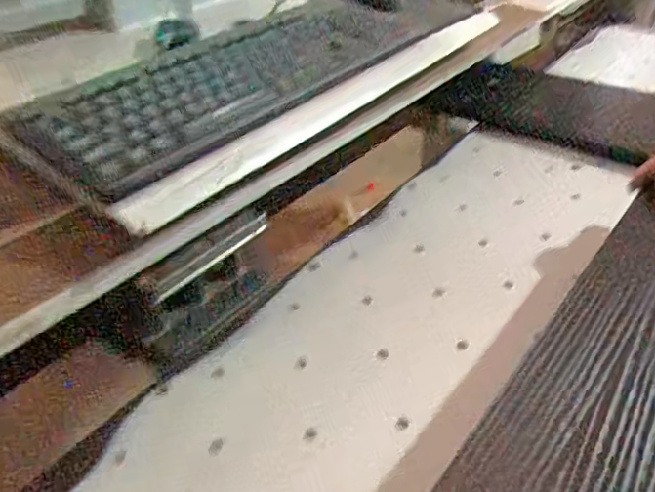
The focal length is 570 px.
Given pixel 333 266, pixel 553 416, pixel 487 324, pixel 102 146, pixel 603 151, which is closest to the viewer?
pixel 553 416

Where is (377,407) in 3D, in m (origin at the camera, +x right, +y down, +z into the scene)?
(0.039, 0.128, 0.451)

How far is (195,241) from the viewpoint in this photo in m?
0.48

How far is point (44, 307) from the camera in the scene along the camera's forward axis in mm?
382

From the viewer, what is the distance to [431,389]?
461mm

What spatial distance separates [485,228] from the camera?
641 millimetres

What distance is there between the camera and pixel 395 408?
1.478ft

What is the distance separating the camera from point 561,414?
387 mm

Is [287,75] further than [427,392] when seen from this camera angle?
Yes

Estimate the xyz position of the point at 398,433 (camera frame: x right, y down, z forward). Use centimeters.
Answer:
(5.4, 14.3, 43.3)

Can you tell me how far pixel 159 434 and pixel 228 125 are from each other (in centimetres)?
25.3

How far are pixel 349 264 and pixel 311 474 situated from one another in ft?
0.79

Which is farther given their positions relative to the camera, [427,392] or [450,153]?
[450,153]

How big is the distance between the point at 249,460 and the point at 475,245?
33.9cm

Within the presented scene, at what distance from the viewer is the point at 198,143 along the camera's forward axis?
1.499ft

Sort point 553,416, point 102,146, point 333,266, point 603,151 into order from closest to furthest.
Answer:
point 553,416
point 102,146
point 333,266
point 603,151

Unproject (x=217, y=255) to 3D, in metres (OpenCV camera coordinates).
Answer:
(-0.097, 0.008, 0.500)

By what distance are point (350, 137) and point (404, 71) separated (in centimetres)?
10.0

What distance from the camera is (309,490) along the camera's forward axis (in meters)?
0.39

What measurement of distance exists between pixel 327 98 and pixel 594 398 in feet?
1.16

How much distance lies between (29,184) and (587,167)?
0.64m

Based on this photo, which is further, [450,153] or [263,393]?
[450,153]

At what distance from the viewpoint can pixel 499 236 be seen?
62.8cm
